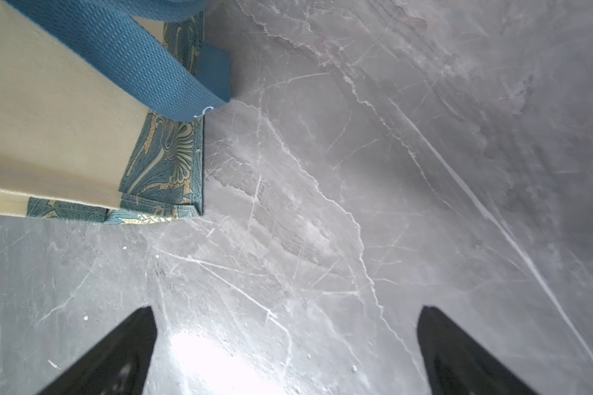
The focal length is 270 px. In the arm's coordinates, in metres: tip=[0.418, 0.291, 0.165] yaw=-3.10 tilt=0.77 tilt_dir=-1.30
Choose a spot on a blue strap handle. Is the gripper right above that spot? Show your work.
Blue strap handle: at (150, 70)
Where the gripper would land: (317, 283)
Gap right in the image ≈ -0.078 m
Gap up in the image ≈ 0.115 m
Image right, in the arm's axes = (cos(yaw), sin(yaw)) = (cos(-3.10), sin(-3.10)) = (-0.999, -0.042)
Image up, in the arm's axes = (-sin(yaw), cos(yaw)) = (0.042, -0.999)
Move = gap right × image right + gap up × image up = -0.078 × (-0.999, -0.042) + 0.115 × (0.042, -0.999) = (0.083, -0.112) m
New position = tip + move = (0.418, 0.291) + (0.083, -0.112) = (0.501, 0.179) m
Distance to move = √(0.083² + (-0.112)²) = 0.139 m
Lined up (within 0.02 m)? 0.139 ≥ 0.02, so no
